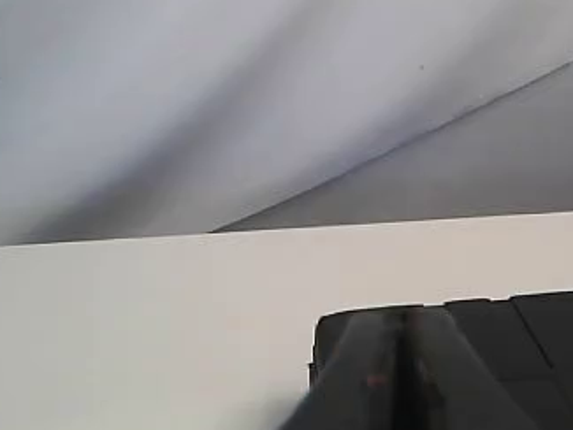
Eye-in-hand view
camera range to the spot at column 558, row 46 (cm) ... 96.2
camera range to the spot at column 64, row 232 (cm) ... 101.0
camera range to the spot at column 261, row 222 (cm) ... 104.1
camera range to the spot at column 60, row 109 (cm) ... 95.4
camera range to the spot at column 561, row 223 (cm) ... 71.0
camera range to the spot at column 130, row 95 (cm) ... 95.5
